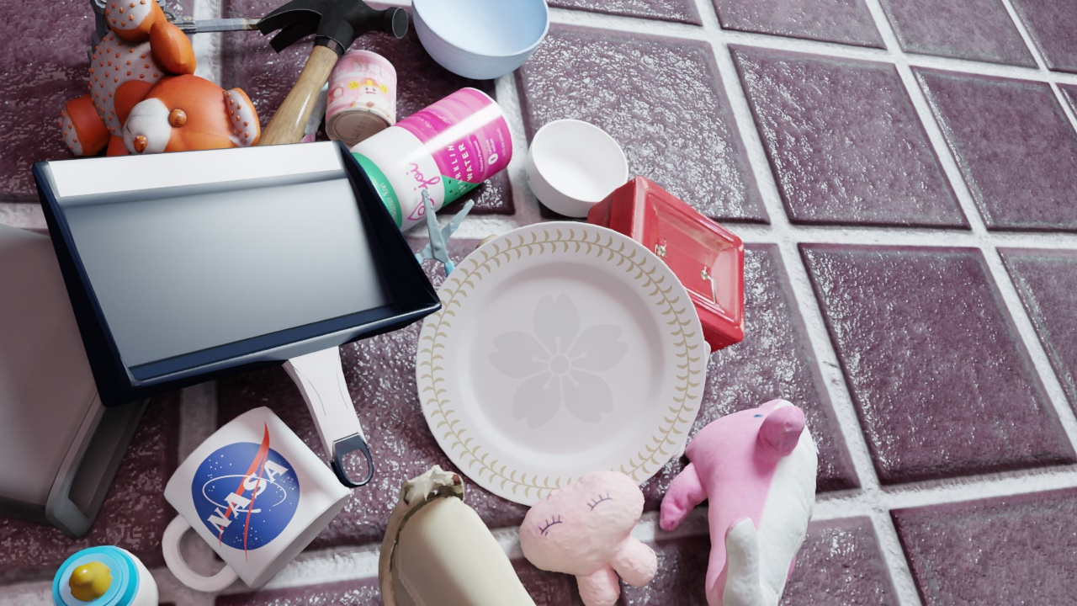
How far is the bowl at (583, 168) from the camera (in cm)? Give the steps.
Opposite edges: (524, 168), (628, 168)
Physical span: about 10.8 cm
Span in the image = 628 - 524 = 104 px
Focal length: about 770 px
Depth = focal length * physical span / span in the image = 770 * 10.8 / 104 = 80.0 cm
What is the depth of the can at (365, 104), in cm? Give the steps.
Opposite edges: (351, 48), (351, 147)
Physical span: about 9.7 cm
Span in the image = 147 - 48 = 99 px
Depth = focal length * physical span / span in the image = 770 * 9.7 / 99 = 75.4 cm
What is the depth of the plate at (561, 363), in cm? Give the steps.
Opposite edges: (415, 359), (709, 359)
Physical span: about 24.7 cm
Span in the image = 709 - 415 = 294 px
Depth = focal length * physical span / span in the image = 770 * 24.7 / 294 = 64.7 cm
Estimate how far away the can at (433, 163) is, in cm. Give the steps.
Opposite edges: (376, 190), (502, 111)
Physical span: about 14.2 cm
Span in the image = sqrt((502 - 376)^2 + (190 - 111)^2) = 149 px
Depth = focal length * physical span / span in the image = 770 * 14.2 / 149 = 73.4 cm
